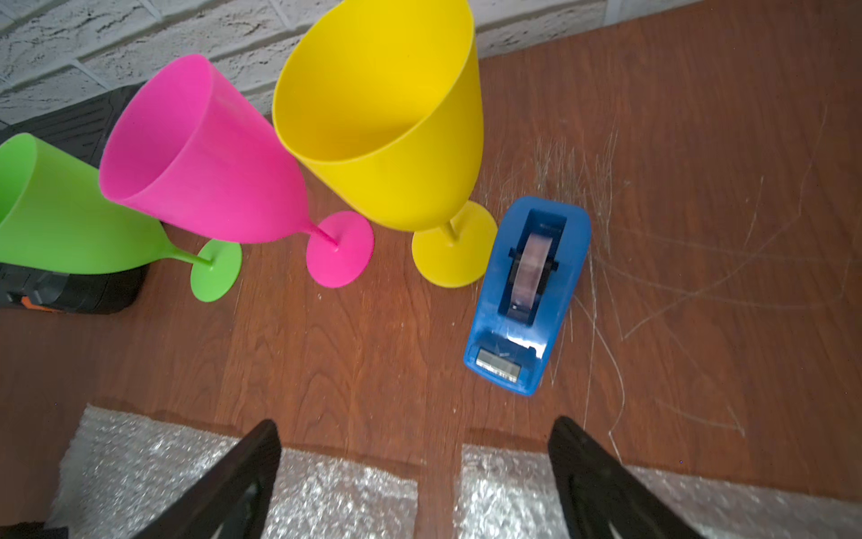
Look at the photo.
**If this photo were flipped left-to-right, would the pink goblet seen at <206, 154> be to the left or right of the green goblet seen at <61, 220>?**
Left.

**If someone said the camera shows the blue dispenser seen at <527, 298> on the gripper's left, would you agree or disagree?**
Disagree.

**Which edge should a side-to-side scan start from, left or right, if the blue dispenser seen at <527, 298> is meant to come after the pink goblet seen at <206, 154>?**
Left.

